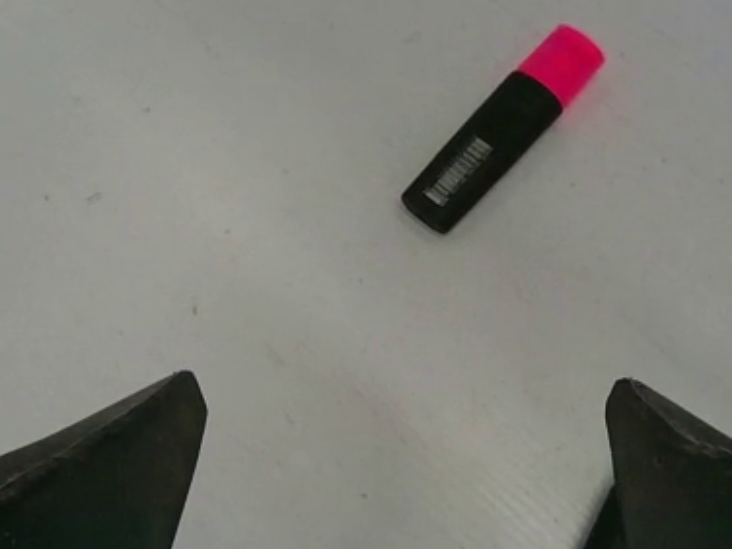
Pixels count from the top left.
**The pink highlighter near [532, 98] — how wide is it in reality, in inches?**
Just about 1 inch.

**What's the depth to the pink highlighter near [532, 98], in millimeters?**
Roughly 308 millimeters.

